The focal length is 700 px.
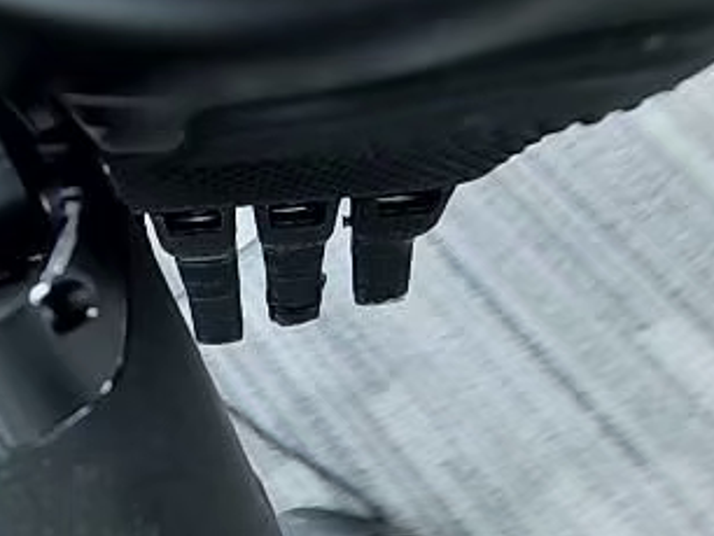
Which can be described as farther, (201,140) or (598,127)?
(598,127)

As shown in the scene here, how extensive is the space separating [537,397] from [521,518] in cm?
9.4

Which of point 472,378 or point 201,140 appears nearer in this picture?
point 201,140

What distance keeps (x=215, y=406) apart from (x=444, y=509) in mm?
518

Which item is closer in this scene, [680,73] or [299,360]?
[680,73]

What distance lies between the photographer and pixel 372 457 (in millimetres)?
570

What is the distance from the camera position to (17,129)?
0.059m

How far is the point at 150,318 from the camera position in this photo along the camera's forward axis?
69 mm

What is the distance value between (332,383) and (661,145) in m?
0.315

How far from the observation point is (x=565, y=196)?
2.073ft

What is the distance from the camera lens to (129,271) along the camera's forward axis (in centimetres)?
6.7

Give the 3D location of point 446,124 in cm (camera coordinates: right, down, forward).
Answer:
(0.7, -1.1, 6.4)

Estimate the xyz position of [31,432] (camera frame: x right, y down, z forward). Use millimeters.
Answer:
(-29, 14, 58)

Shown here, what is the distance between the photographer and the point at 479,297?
60.7 cm

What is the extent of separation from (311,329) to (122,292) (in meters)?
0.538

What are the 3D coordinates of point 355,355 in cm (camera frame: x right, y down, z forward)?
(-0.1, 7.2, 59.4)

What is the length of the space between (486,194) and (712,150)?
166 millimetres

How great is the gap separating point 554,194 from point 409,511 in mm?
280

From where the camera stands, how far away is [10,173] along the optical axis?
0.058m

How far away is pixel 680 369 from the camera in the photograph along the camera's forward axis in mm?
588

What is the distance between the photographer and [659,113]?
65.2cm
